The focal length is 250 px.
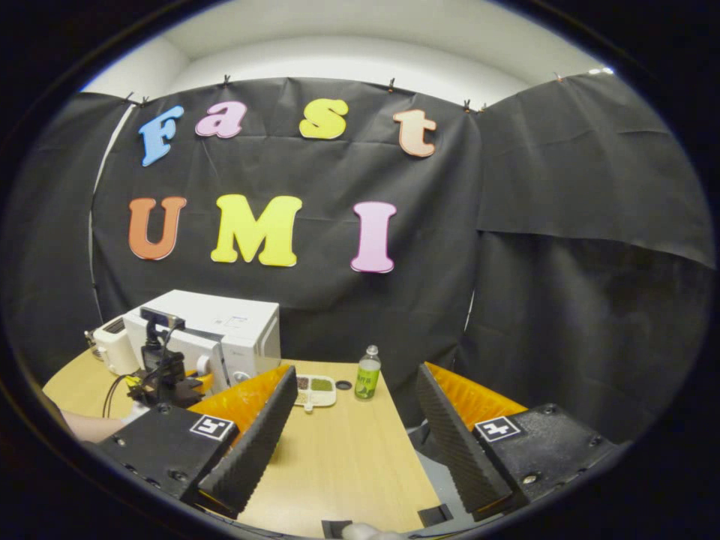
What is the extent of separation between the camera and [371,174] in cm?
91.0

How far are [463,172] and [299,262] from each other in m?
0.83

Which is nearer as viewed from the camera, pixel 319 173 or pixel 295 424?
pixel 295 424

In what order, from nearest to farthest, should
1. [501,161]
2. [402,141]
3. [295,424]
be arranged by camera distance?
[295,424], [501,161], [402,141]

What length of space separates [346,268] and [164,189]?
0.92 m

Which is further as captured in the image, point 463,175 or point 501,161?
point 463,175

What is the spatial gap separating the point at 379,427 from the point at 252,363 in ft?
1.27

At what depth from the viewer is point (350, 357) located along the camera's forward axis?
989 millimetres

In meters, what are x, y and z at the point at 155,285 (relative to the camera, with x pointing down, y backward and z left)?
(0.071, -0.793, 0.920)

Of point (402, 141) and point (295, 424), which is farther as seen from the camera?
point (402, 141)

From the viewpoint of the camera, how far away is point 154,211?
741 mm

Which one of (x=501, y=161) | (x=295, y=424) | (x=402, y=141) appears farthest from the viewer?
(x=402, y=141)

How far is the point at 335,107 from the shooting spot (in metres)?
0.84

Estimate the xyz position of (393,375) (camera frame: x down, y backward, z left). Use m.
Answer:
(0.559, -1.025, -0.161)

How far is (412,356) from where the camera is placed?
1017mm

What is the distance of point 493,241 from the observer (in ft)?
2.81

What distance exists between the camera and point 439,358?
3.387ft

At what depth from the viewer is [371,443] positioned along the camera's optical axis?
45.1 centimetres

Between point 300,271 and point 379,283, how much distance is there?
32.1 centimetres

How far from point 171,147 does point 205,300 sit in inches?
32.60

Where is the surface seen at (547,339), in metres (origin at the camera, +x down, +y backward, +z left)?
(0.244, -0.563, -0.604)

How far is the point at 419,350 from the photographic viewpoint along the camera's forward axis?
1014mm

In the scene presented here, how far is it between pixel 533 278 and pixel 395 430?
682mm
